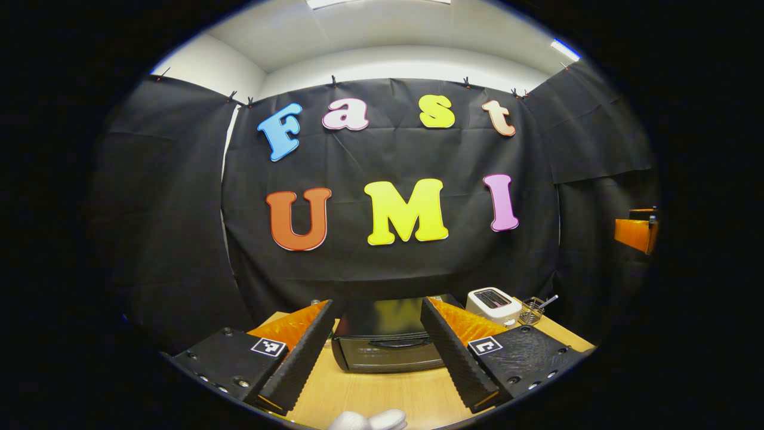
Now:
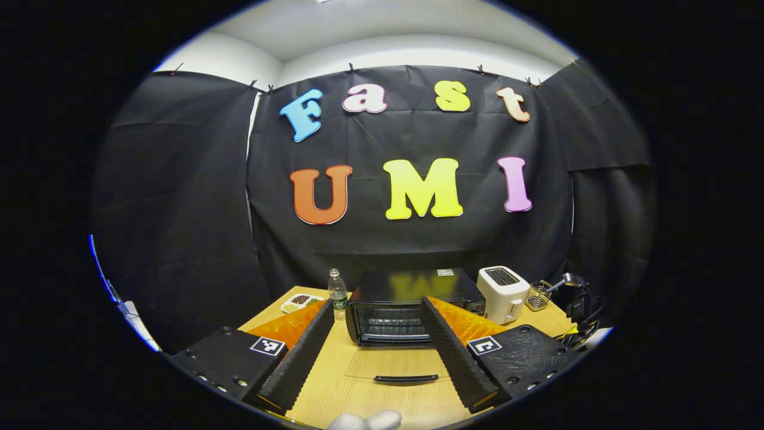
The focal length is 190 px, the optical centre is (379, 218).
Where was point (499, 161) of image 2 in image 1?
[484, 179]
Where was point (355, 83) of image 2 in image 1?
[336, 97]
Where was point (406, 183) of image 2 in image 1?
[388, 207]
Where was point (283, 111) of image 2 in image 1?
[260, 127]
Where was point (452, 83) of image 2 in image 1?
[437, 97]
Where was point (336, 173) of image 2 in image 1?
[314, 196]
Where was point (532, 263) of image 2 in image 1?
[520, 280]
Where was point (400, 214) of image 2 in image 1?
[382, 239]
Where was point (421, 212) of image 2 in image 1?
[405, 237]
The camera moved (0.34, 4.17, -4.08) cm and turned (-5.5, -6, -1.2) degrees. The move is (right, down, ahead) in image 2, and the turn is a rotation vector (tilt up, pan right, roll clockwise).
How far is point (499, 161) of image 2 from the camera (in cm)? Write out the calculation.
Match in image 1: (484, 179)
Lens distortion: too large to triangulate
Depth by eye ~ 70.5 cm
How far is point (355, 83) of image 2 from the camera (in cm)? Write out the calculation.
Match in image 1: (336, 97)
Lens distortion: too large to triangulate
Depth by eye ~ 75.8 cm
